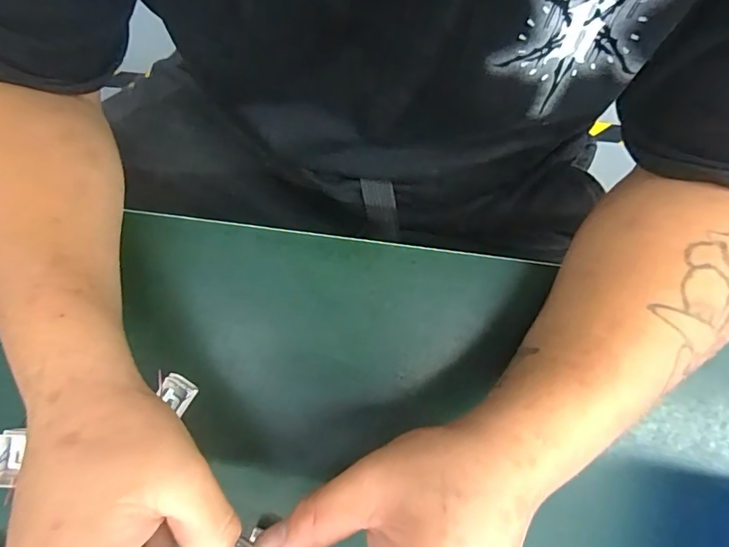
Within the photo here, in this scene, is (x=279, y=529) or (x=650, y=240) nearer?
(x=279, y=529)

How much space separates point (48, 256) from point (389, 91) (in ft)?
0.716

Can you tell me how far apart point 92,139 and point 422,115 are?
8.40 inches

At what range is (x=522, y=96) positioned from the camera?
0.839 ft

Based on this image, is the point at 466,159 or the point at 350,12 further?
the point at 466,159

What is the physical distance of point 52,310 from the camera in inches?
8.19

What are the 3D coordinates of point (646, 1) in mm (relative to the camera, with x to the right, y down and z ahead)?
(117, -114, 200)

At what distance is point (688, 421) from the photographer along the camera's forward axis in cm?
30.7

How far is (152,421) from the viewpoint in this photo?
0.639 ft

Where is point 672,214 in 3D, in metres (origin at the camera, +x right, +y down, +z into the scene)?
(0.163, -0.031, 0.256)

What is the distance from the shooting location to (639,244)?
25.4 cm

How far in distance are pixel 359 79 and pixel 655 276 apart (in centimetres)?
19.9

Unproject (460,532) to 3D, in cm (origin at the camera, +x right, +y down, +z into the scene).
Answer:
(3.6, 10.0, 17.8)

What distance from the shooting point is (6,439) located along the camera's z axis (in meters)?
0.272

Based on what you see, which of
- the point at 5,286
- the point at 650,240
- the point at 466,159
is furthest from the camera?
the point at 466,159

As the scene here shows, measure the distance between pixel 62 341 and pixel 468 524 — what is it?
0.638 feet

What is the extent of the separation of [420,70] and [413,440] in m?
0.200

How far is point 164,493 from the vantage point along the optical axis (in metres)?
0.179

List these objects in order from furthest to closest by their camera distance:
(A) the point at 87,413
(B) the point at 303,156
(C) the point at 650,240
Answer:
(B) the point at 303,156, (C) the point at 650,240, (A) the point at 87,413

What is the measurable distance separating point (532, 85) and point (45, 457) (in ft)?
0.940

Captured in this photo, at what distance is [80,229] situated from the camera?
0.248 metres

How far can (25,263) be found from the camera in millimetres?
221

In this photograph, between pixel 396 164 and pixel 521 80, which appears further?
pixel 396 164
